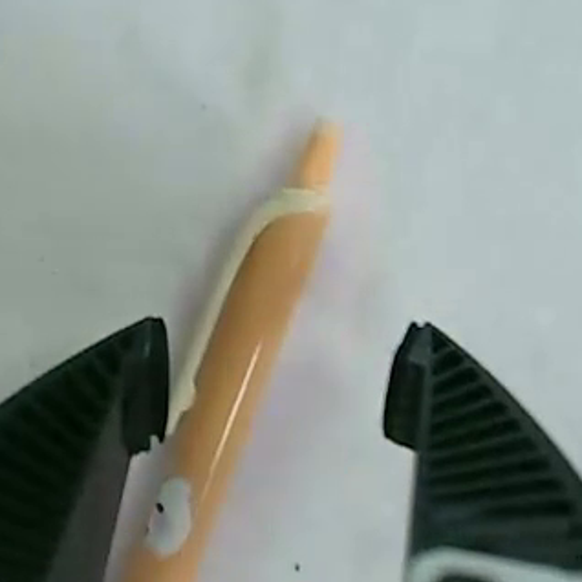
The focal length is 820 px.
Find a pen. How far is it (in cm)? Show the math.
Pixel: (227, 365)
Endpoints: (181, 373), (258, 402)
Span in the image = sqrt((258 - 181)**2 + (402 - 373)**2) = 82 px
Physical span ~ 1.7 cm
Depth = focal length * physical span / span in the image = 820 * 1.7 / 82 = 17.0 cm
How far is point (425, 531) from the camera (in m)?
0.089
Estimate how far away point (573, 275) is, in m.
0.187
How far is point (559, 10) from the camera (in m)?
0.182
